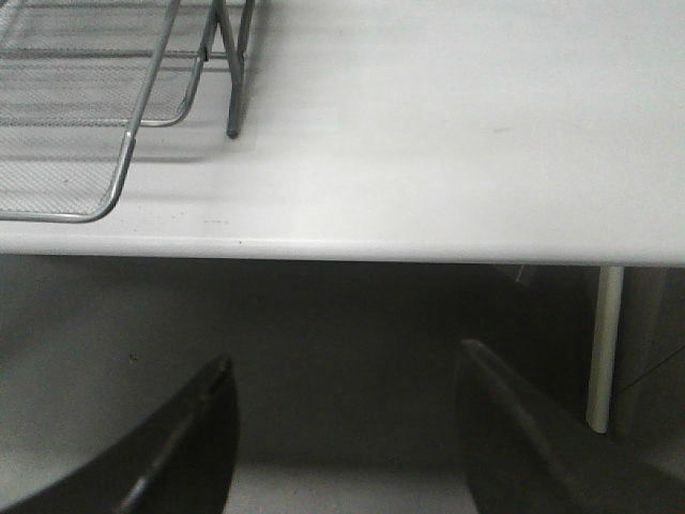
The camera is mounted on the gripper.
Question: For the surface at (394, 474) and the surface at (460, 145), whose distance to the camera is larger? Answer in a sentence.
Answer: The surface at (394, 474) sits farther back.

Question: For the surface at (24, 421) and the surface at (502, 62), whose distance to the camera is larger? Answer in a sentence.
Answer: The surface at (24, 421) sits farther back.

Question: For the surface at (158, 346) and the surface at (248, 28), whose distance to the camera is larger? Answer in a sentence.
Answer: The surface at (158, 346) sits farther back.

Question: Find the distance between the surface at (371, 460) and the camera. Use cm. No need to be exact. Answer in a sentence.
Answer: It's roughly 106 centimetres from the lens.

Question: Let me check the distance from the surface at (394, 474) to the surface at (371, 460). Use cm. No need to be exact. Tell me briefly.
Answer: 5 centimetres or so.

